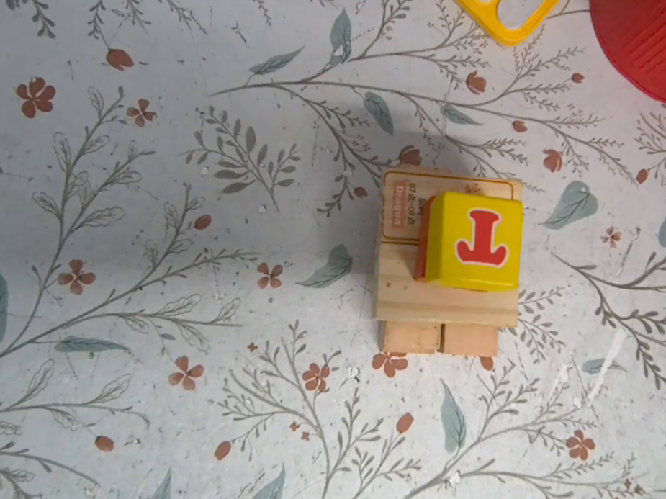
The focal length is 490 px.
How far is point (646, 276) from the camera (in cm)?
26.1
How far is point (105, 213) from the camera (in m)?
0.221
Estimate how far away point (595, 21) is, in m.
0.270
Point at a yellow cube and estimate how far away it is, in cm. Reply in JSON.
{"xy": [471, 241], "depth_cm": 16.6}
